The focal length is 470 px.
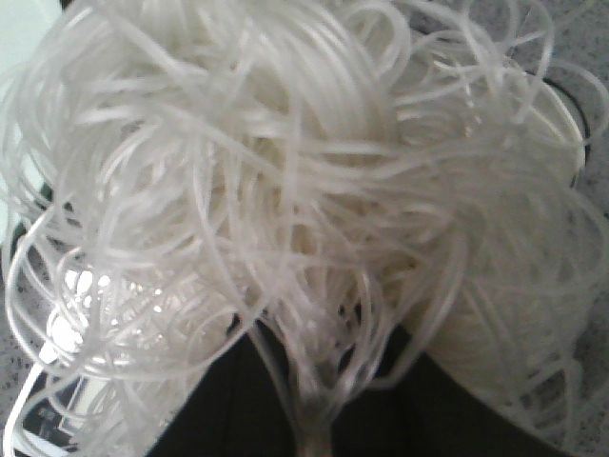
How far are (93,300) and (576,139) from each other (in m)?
0.182

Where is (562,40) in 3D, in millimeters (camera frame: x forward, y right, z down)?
(199, 110, -74)

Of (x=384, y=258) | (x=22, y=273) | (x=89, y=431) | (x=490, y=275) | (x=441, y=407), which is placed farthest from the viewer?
(x=22, y=273)

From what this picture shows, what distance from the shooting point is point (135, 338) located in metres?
0.120

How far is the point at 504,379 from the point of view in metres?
0.127

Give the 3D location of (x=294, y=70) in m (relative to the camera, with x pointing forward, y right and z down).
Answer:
(0.110, -0.002, -0.034)

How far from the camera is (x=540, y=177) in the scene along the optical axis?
5.79 inches

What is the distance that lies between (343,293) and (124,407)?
0.073 metres

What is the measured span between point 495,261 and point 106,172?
0.107m

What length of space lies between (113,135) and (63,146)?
0.65 inches

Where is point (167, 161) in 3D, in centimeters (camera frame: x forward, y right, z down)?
(11.5, -3.3, -1.4)

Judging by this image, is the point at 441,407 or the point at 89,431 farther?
the point at 89,431

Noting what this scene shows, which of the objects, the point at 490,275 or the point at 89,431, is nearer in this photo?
the point at 490,275

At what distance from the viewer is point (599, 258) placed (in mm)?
172

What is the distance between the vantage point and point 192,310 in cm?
11.1

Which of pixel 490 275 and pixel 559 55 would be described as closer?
pixel 490 275

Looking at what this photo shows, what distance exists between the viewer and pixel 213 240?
0.105 m

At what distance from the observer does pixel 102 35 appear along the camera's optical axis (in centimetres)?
12.4

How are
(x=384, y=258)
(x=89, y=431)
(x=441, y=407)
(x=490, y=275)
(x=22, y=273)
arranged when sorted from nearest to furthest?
(x=441, y=407) < (x=384, y=258) < (x=490, y=275) < (x=89, y=431) < (x=22, y=273)

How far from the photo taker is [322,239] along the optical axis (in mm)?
104

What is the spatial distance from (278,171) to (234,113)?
0.71 inches

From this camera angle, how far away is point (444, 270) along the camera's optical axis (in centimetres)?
11.6

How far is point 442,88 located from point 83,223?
0.116m
